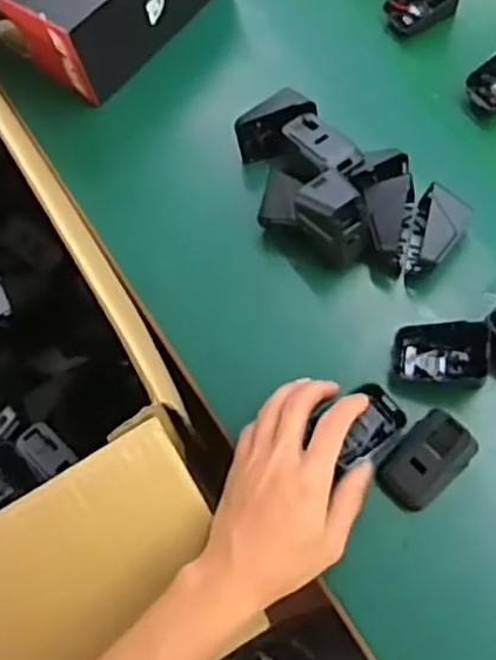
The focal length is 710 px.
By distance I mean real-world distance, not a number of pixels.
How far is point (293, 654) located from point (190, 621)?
0.195m

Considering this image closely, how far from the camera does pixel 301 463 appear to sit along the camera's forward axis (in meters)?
0.452

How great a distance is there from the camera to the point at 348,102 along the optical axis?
0.712 meters

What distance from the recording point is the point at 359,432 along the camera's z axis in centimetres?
50.6

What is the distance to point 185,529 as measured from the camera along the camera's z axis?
0.465 meters

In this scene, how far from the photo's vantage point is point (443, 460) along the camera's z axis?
469 millimetres

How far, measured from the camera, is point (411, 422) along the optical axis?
0.509 metres

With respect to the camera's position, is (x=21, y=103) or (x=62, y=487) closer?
(x=62, y=487)

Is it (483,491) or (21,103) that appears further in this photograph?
(21,103)

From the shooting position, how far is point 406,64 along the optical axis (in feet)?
2.177

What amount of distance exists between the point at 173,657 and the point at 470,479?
0.744 ft

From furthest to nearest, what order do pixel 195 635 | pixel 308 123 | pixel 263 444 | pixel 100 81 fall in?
pixel 100 81 > pixel 308 123 > pixel 263 444 > pixel 195 635

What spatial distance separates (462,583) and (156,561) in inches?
7.94

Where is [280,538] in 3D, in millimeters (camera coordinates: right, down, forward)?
(20, 126, 433)

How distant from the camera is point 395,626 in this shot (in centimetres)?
46.4

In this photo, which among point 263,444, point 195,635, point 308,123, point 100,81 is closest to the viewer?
point 195,635

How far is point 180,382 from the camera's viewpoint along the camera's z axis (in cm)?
55.0

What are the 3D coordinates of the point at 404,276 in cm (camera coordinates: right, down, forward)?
(12.4, -4.2, 55.2)

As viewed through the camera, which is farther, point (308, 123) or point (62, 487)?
point (308, 123)

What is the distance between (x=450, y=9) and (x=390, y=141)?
0.128m

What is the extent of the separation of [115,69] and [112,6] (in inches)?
2.18

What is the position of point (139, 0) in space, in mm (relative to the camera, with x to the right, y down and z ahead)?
(-93, -284, 610)

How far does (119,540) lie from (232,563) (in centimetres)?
7.4
